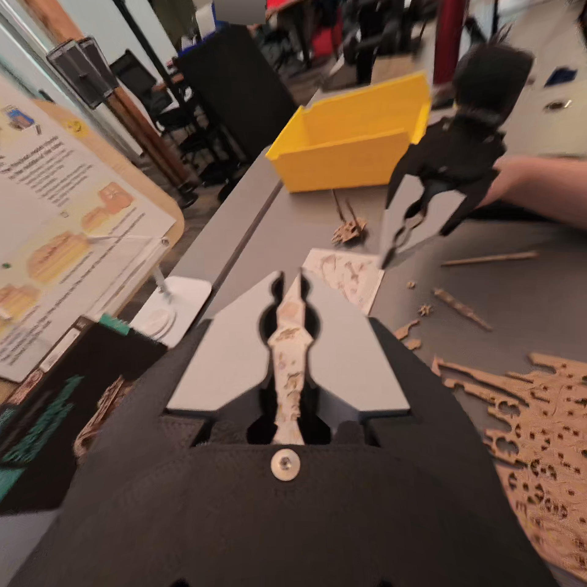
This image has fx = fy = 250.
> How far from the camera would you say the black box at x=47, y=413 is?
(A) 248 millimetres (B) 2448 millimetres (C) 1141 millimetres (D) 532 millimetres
(A)
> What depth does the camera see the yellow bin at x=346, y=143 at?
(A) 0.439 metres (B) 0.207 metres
(A)
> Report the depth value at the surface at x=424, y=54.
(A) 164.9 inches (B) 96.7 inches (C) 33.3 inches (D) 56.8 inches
(C)
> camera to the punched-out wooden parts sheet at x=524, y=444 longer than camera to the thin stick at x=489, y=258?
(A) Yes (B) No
(B)
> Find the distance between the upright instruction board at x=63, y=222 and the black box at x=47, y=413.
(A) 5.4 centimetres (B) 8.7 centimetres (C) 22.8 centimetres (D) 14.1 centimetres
(C)
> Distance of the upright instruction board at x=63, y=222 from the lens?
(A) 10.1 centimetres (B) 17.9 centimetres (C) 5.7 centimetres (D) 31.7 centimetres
(D)
